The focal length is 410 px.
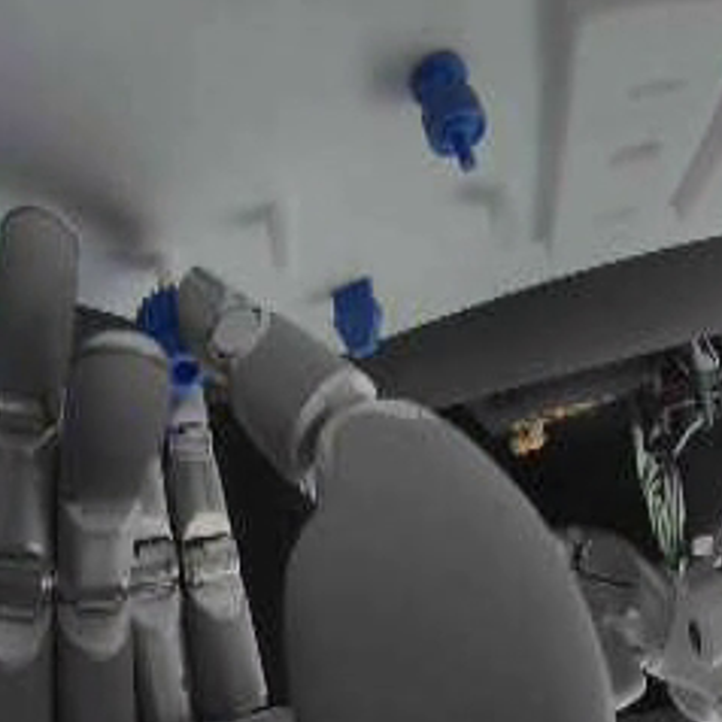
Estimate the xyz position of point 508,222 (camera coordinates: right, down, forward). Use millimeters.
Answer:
(53, -40, 145)

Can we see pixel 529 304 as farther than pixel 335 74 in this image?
Yes

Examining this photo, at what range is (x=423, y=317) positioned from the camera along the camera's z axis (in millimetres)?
240

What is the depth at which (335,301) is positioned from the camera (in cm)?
18.4

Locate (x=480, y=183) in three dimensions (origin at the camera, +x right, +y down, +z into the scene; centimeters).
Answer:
(4.1, -4.8, 13.6)

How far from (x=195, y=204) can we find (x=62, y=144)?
41 mm

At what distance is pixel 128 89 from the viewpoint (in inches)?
2.79

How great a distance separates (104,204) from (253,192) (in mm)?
41

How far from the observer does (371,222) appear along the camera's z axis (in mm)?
145

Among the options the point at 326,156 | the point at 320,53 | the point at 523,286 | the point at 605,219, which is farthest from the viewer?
the point at 523,286

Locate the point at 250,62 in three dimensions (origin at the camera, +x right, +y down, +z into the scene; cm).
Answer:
(-2.0, -5.1, 7.8)

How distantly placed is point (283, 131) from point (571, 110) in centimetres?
7.3

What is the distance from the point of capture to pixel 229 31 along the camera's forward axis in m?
0.07

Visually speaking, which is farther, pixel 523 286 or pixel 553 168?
pixel 523 286

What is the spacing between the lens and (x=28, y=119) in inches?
2.50

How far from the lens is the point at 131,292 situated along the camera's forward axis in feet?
0.44

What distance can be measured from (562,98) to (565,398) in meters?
1.31

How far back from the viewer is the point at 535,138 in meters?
0.12

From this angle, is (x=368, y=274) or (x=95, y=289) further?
(x=368, y=274)

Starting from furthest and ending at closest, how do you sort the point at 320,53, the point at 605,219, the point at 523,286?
1. the point at 523,286
2. the point at 605,219
3. the point at 320,53

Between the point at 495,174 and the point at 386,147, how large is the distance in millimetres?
42

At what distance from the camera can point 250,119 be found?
91 mm

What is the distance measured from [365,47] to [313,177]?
0.128 ft
